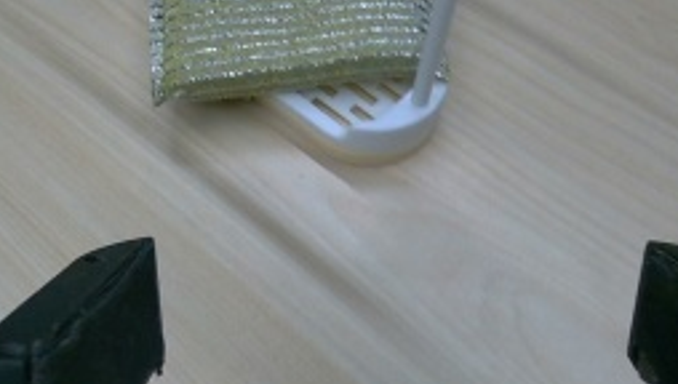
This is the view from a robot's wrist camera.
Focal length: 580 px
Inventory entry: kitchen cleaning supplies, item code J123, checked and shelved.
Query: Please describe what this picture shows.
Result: The picture shows a shiny yellowish-green and silver scrubbing sponge resting on a white slotted holder on a pale wood-grain surface, with two dark gripper fingers at the lower left and right edges.
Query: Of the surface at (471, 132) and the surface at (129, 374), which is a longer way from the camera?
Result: surface at (471, 132)
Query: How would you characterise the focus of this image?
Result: Somewhat soft and slightly blurry.
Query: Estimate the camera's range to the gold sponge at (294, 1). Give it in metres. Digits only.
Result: 0.255
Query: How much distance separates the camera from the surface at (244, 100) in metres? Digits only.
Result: 0.277
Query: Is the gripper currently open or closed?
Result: The gripper is open.
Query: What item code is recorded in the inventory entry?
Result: The recorded item code is J123.
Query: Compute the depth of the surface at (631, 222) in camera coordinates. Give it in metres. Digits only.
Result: 0.249
